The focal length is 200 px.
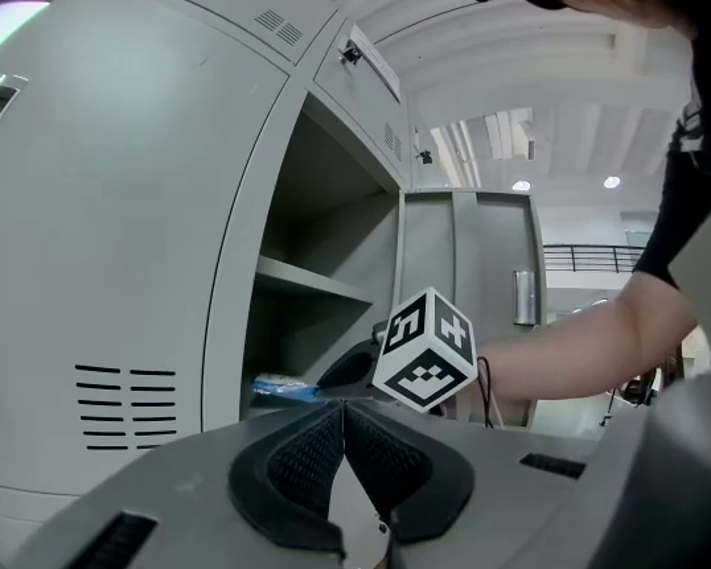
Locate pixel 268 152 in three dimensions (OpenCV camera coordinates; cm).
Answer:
(-7.6, -12.2, 15.6)

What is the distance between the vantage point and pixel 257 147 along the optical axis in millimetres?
146

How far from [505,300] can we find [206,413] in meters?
0.408

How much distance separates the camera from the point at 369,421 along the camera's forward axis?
0.249ft

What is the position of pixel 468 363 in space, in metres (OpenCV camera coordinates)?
(0.092, 0.062, 0.144)

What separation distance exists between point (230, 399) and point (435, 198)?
43.2cm

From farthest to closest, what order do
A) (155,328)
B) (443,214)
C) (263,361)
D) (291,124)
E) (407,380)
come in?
(263,361) > (443,214) > (291,124) > (407,380) > (155,328)

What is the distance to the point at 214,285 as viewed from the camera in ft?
0.397

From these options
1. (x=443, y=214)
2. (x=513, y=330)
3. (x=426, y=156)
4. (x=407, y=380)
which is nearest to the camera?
(x=407, y=380)

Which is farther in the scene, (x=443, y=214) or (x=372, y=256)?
(x=372, y=256)

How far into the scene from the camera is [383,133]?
1.124 ft

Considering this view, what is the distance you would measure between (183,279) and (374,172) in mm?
337

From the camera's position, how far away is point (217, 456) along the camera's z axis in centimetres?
4.1

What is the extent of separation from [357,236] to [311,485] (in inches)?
17.36

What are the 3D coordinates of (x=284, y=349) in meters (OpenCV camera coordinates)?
(-0.202, 0.185, 0.530)

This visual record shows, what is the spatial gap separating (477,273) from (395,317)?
200mm

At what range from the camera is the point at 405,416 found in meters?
0.075

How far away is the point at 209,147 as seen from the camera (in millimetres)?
114

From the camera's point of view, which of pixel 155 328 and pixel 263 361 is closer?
pixel 155 328

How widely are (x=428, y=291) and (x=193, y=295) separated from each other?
0.624 ft

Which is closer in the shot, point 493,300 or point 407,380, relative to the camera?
point 407,380

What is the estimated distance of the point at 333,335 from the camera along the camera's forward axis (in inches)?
16.96

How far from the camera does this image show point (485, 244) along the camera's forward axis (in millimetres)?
321
